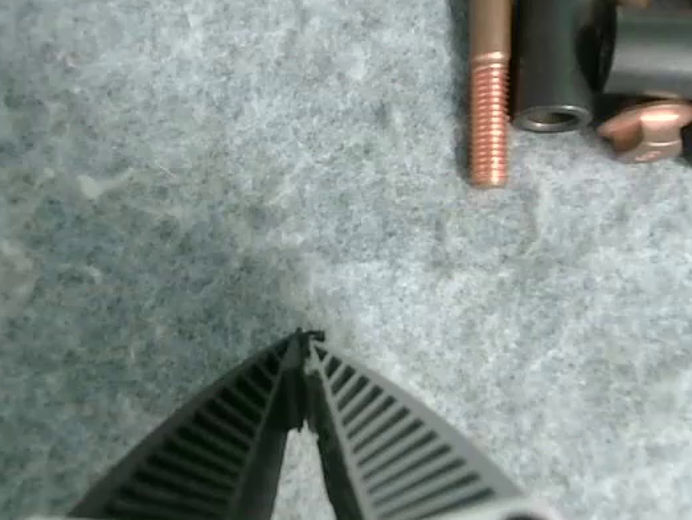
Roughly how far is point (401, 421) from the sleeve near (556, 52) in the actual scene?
0.088 m.

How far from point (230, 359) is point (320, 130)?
0.055 m.

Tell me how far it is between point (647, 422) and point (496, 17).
0.097 m.

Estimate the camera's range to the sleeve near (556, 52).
0.132 m.

